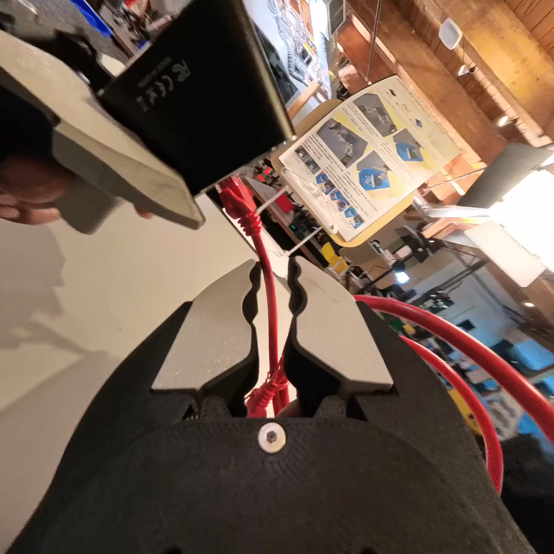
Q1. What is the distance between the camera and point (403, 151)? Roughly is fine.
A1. 0.6 meters.

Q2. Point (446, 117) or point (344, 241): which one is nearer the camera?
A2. Point (344, 241).

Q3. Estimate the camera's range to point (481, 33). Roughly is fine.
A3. 2.4 meters.

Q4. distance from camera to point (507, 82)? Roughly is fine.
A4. 2.4 meters.

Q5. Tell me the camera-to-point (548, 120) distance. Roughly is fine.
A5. 2.4 meters.

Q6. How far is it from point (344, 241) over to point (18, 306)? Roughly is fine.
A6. 0.6 meters.

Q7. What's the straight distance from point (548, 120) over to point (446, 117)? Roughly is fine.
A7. 1.4 meters.

